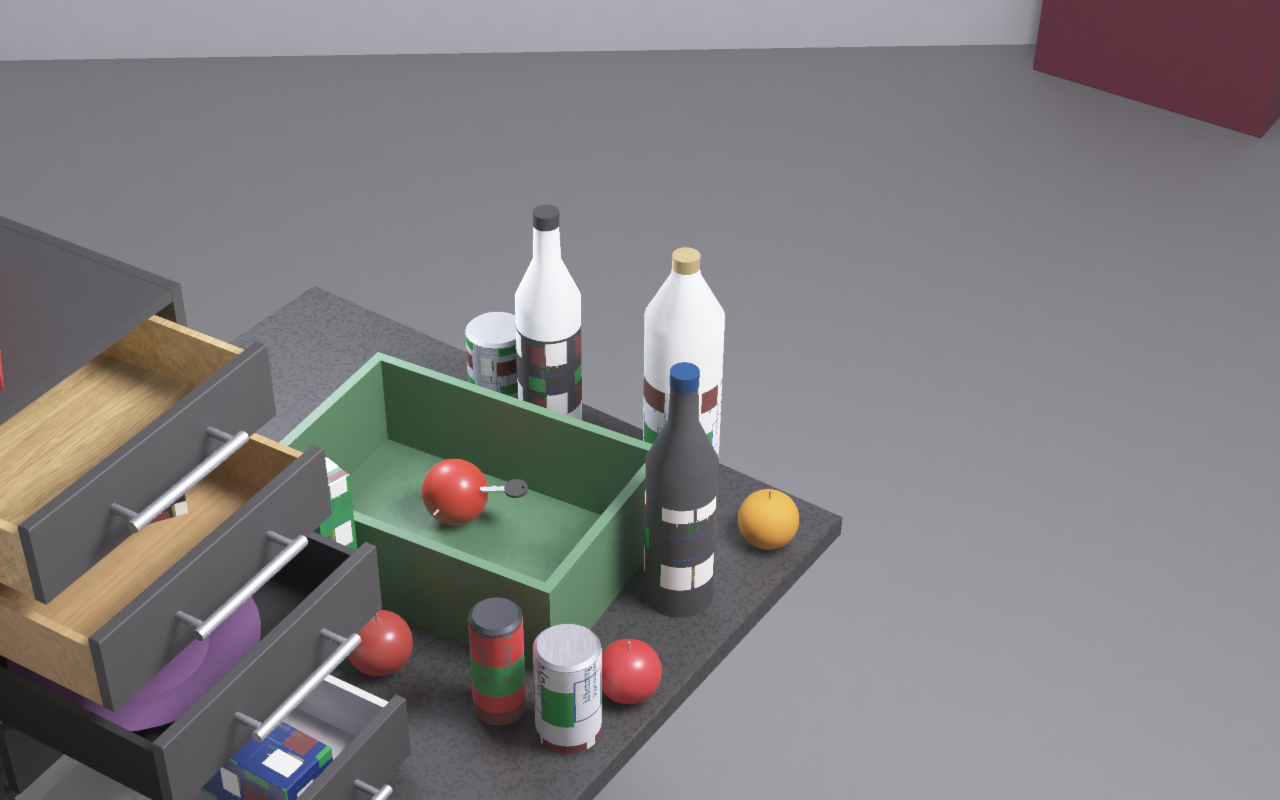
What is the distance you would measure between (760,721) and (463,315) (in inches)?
49.60

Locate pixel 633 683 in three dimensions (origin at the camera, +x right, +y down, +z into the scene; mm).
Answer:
(-7, 284, 1933)

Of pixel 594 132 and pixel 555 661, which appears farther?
pixel 594 132

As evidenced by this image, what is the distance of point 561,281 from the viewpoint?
219.2 cm

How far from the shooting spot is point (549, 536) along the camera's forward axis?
7.120 feet

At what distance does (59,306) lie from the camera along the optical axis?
168.8 centimetres

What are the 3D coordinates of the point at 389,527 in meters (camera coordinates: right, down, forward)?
(-0.260, 0.132, 2.003)

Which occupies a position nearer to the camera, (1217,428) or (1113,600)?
(1113,600)

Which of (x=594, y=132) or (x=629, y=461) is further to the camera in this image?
(x=594, y=132)

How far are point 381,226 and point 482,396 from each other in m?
2.143

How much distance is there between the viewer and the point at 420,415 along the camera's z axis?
7.398 feet

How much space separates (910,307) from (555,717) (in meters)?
2.298

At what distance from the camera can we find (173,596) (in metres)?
1.577

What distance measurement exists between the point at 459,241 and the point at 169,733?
8.938 feet

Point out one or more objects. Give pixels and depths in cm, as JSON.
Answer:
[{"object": "key", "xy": [509, 488], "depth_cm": 214.5}]

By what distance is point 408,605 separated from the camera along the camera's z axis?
204.7 cm

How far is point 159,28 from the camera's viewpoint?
4.831m

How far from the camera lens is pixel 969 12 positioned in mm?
4923
